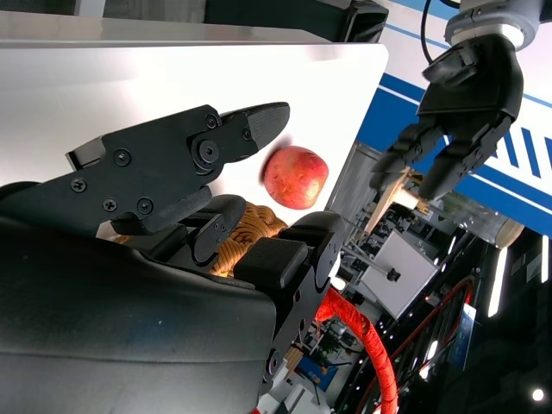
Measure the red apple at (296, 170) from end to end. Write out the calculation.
Physical span: about 6.9 cm
Endpoints: (280, 204), (307, 150)
Span in the image = sqrt((307 - 280)^2 + (204 - 150)^2) = 60 px
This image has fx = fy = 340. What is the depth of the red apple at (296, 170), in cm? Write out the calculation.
Distance from the camera = focal length * physical span / span in the image = 340 * 6.9 / 60 = 39.1 cm
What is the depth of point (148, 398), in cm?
6.2
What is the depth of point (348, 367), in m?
5.198
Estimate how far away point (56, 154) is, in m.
0.162
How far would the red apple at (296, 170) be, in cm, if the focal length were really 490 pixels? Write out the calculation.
Distance from the camera = focal length * physical span / span in the image = 490 * 6.9 / 60 = 56.4 cm
